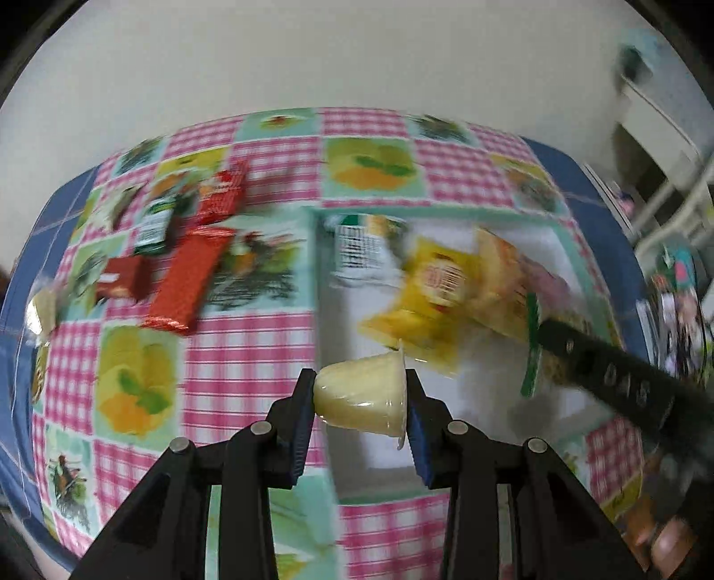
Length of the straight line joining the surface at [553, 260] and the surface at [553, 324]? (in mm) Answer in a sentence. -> Measured in 3D, the distance from the surface at [553, 260] to the surface at [553, 324] is 193 millimeters.
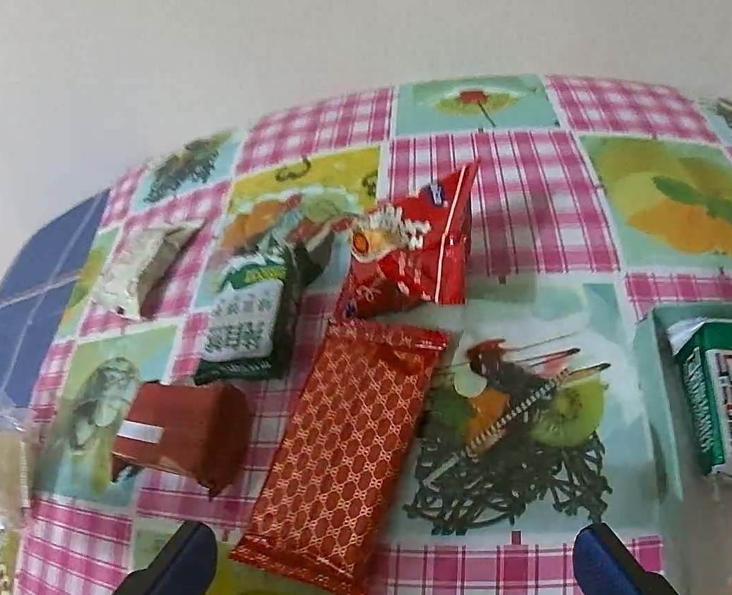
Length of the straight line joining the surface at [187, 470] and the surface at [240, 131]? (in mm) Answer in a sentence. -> Measured in 3D, the distance from the surface at [187, 470] to the surface at [240, 131] is 305 millimeters.
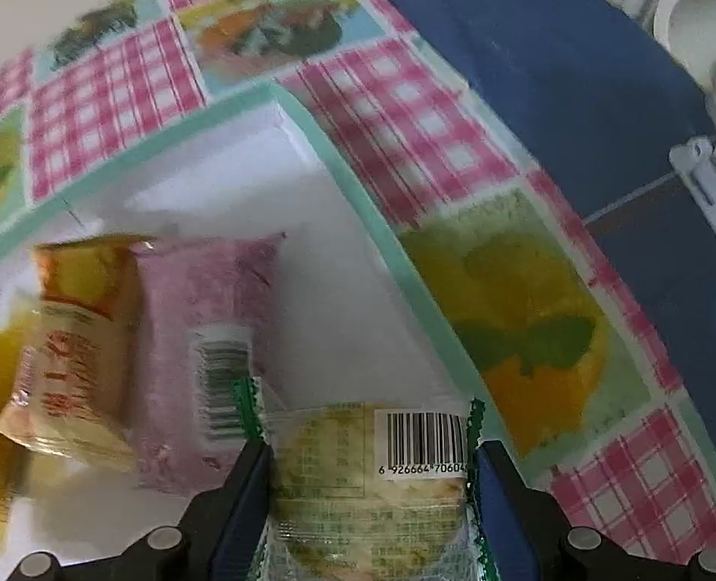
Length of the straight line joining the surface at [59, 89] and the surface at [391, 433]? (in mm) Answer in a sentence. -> Measured in 3D, the distance from the surface at [59, 89] to the surface at [391, 433] is 333 millimeters.
